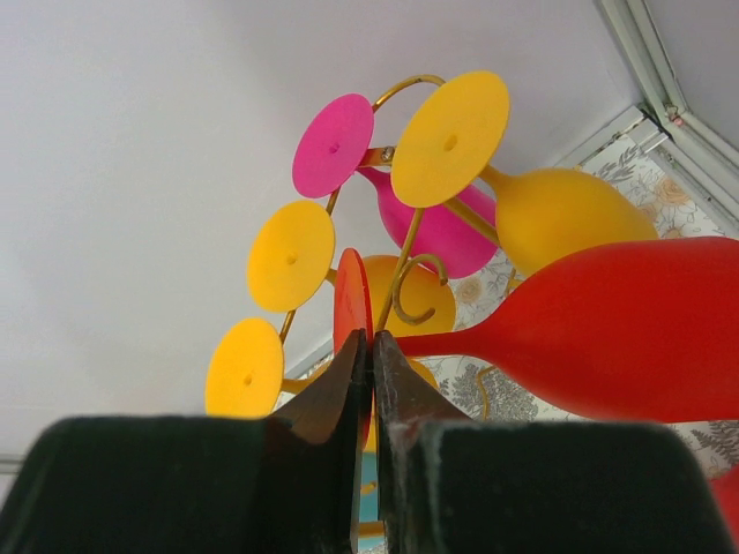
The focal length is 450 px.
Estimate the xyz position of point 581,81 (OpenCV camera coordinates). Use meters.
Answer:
(0.239, -0.231, 0.514)

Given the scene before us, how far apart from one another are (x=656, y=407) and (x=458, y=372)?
1.393 feet

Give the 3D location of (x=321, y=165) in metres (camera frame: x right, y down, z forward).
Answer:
(-0.034, -0.077, 0.299)

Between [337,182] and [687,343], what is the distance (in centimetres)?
20.1

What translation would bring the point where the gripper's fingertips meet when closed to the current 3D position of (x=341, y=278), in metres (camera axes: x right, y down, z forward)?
(-0.013, -0.020, 0.036)

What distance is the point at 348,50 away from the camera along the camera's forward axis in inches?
16.75

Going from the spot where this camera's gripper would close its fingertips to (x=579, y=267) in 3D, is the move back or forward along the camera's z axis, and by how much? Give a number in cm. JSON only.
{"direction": "forward", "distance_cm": 2.4}

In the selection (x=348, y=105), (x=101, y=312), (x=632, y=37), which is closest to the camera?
(x=348, y=105)

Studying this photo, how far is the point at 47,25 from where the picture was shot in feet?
1.177

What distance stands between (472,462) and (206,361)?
2.630ft

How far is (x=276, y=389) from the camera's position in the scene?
0.836 feet

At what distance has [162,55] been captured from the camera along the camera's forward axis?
39.3cm

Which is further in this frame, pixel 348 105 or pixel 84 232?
pixel 84 232

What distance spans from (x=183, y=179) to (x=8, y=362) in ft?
1.413

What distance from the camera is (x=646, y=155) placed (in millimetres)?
504

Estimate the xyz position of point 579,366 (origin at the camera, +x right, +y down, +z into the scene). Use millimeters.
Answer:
(75, 31, 164)

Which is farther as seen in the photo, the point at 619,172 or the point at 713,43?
the point at 619,172

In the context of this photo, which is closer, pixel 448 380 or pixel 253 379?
pixel 253 379

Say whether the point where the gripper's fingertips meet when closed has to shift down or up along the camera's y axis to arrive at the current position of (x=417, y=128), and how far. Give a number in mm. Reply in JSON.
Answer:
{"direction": "up", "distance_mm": 103}

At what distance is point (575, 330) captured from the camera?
164 millimetres

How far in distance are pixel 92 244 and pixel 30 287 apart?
11.3 centimetres

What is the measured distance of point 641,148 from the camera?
1.696 feet

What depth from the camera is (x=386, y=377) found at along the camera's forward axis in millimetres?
101

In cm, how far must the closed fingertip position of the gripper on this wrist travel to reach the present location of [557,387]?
7.6

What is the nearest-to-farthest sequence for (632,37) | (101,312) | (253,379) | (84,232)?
(253,379), (632,37), (84,232), (101,312)

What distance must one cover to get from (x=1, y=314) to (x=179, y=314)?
8.40 inches

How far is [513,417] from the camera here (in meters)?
0.510
